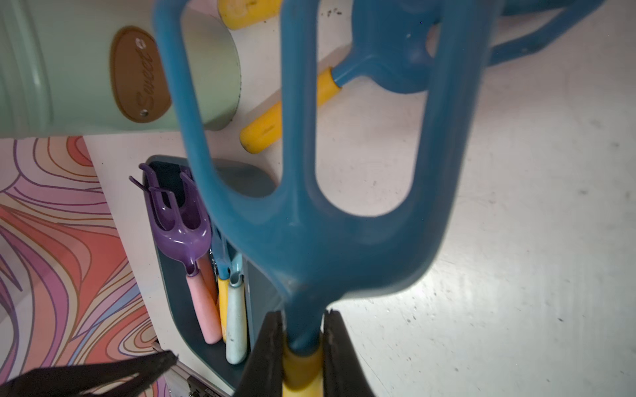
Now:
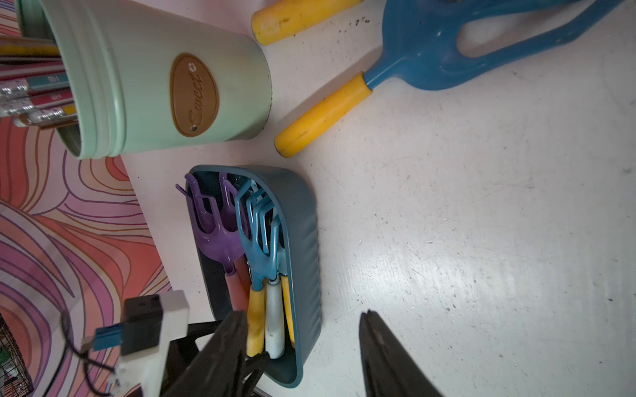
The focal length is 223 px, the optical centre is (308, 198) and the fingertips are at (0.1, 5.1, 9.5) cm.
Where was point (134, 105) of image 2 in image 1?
[61, 78]
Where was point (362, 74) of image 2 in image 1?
[330, 70]
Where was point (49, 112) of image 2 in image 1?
out of view
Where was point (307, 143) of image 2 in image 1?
[274, 139]
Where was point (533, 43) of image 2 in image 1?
[500, 51]
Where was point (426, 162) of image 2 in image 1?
[393, 169]
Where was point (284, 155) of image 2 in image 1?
[249, 151]
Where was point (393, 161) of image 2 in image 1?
[360, 165]
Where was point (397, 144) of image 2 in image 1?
[364, 147]
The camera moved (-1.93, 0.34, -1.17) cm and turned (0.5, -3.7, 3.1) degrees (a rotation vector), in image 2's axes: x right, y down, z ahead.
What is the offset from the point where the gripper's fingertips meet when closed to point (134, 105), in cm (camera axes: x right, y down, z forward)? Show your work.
Match in image 1: (61, 78)
Lens distortion: small
Corrected for the turn = (61, 78) rotated by (-0.5, 3.7, -3.1) degrees = (86, 100)
Shift in x = 86 − 134 = -48 px
Pixels from centre = 86 − 308 = -222 px
Depth = (focal length × move right − pixels from centre × move ahead) ÷ shift = (223 × (-1.93) − (-222) × (-1.17)) ÷ (-48) = (-430.39 − 259.74) ÷ (-48) = -690.13 ÷ (-48) = 14.4 cm
Right of the camera ≈ -11.2 cm
Down from the camera ≈ -5.6 cm
From the fingertips = (right, down, depth) − fingertips = (-11.2, -5.6, 14.4) − (0.1, 5.1, 9.5) = (-11.3, -10.7, 4.9) cm
Is that point where the fingertips would close? no
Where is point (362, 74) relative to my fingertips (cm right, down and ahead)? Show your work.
Match in image 1: (330, 70)
Lens distortion: small
Corrected for the turn = (330, 70) rotated by (-0.5, 3.7, -3.1) degrees = (338, 70)
Shift in x = 338 − 362 = -24 px
Pixels from centre = 338 − 308 = 30 px
Depth = (focal length × move right − pixels from centre × move ahead) ÷ shift = (223 × (-1.93) − 30 × (-1.17)) ÷ (-24) = (-430.39 − (-35.1)) ÷ (-24) = -395.29 ÷ (-24) = 16.5 cm
Right of the camera ≈ 4.0 cm
Down from the camera ≈ -8.5 cm
From the fingertips = (right, down, depth) − fingertips = (4.0, -8.5, 16.5) − (0.1, 5.1, 9.5) = (3.9, -13.6, 7.0) cm
Is that point where the fingertips would close? no
